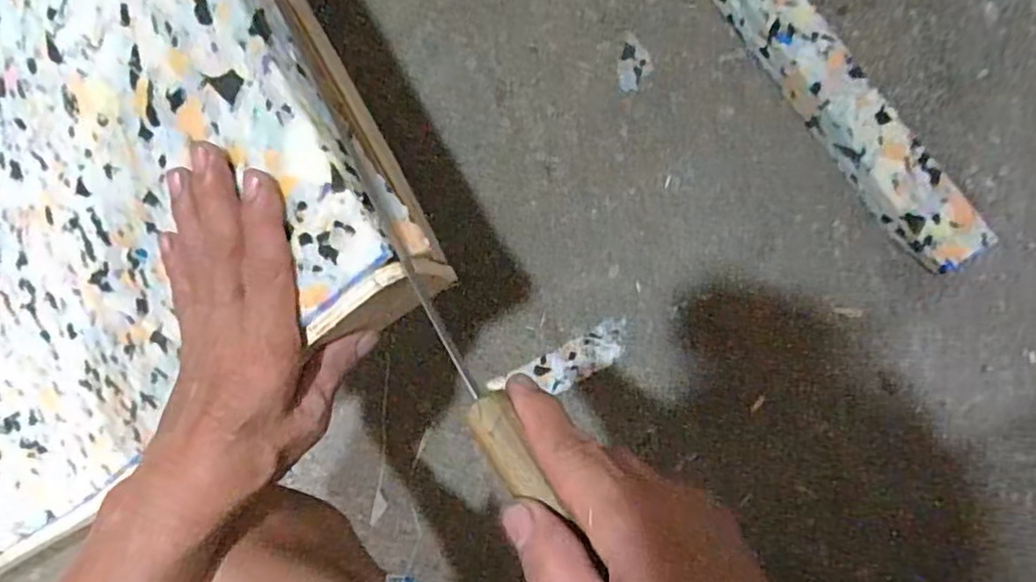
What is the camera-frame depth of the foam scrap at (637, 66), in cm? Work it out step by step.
Edge pixels: (637, 37), (621, 90)
True size parallel to the image plane ≈ 4.9 cm
Apparent size = sqrt((637 - 621)^2 + (90 - 37)^2) = 55 px
Focal length ≈ 600 px
Depth = focal length * true size / apparent size = 600 * 4.9 / 55 = 53.5 cm
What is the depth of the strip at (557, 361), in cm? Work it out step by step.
Edge pixels: (490, 390), (625, 320)
True size parallel to the image plane ≈ 14.0 cm
Apparent size = sqrt((625 - 490)^2 + (390 - 320)^2) = 152 px
Depth = focal length * true size / apparent size = 600 * 14.0 / 152 = 55.3 cm
